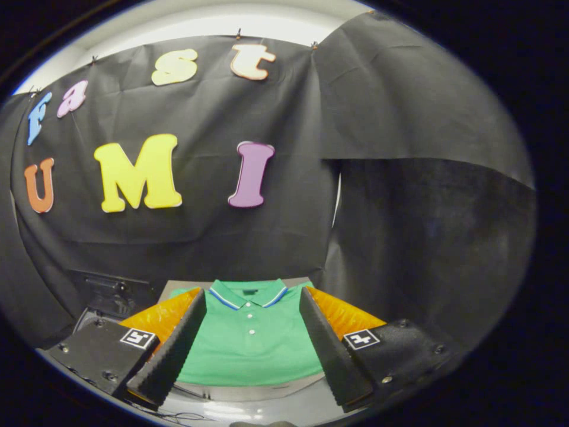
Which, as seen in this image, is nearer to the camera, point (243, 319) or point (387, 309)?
point (243, 319)

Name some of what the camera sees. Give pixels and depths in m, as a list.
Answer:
- folded green polo shirt (250,347): 0.237 m

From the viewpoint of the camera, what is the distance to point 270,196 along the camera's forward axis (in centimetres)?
74.5

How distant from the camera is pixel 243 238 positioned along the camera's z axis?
76.2cm

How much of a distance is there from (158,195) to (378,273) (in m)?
0.85

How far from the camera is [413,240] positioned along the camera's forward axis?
1.483 ft

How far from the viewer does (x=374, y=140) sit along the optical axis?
469 mm

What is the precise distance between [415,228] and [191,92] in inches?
35.98

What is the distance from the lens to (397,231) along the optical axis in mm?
507

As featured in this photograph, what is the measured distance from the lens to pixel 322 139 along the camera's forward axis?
68.4 centimetres

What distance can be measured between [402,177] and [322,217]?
15.56 inches

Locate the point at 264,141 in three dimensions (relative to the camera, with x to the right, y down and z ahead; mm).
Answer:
(-69, -311, 670)

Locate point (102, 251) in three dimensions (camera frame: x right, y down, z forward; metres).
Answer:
(-0.806, 0.197, 0.540)

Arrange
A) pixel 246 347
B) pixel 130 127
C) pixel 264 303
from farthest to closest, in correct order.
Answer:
pixel 130 127
pixel 264 303
pixel 246 347

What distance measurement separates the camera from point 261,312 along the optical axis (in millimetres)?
320

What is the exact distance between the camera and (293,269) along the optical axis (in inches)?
33.42

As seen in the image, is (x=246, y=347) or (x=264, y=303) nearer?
(x=246, y=347)

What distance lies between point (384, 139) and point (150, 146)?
764 mm
